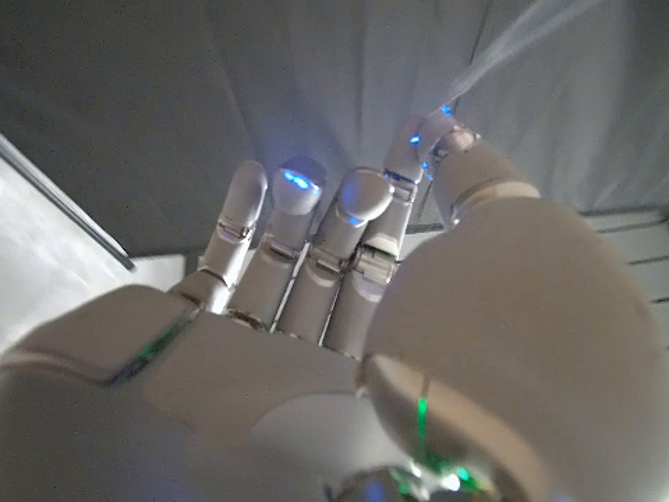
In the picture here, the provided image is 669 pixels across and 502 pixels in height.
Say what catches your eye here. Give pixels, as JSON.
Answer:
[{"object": "film", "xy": [524, 38]}]

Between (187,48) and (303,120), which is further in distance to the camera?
(303,120)

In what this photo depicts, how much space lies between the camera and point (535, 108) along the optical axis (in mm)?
583

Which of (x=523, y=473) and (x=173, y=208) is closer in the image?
(x=523, y=473)

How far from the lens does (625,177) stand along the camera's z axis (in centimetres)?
77.6

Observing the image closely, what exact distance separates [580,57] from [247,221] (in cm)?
64.5

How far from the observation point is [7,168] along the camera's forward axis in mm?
597

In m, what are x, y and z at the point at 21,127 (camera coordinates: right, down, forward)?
(-0.499, -0.181, 0.478)

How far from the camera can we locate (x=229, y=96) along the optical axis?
48.5cm

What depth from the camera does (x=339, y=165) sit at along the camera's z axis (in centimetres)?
62.4

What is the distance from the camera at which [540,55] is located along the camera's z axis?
0.508m

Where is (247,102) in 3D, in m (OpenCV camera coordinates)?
(-0.140, -0.218, 0.496)

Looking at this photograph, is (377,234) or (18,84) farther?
(18,84)

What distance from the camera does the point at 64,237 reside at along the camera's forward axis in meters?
0.732

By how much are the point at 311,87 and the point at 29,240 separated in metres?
0.663

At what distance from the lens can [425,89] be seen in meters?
0.521

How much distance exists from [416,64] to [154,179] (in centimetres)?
50.5

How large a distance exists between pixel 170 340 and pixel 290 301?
5.4 centimetres
